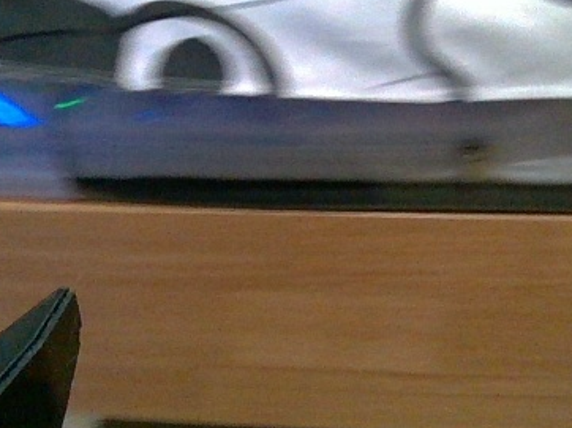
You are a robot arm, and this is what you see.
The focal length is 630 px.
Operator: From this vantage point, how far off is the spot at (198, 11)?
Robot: 27.8 cm
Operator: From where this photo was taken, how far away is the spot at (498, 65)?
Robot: 26.9 cm
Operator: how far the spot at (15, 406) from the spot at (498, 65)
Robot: 24.5 cm
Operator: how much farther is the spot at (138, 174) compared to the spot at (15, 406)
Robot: 22.6 cm
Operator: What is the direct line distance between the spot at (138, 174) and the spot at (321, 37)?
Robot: 10.9 cm
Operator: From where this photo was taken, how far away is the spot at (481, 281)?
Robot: 33.0 cm
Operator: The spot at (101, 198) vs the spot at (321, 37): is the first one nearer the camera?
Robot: No
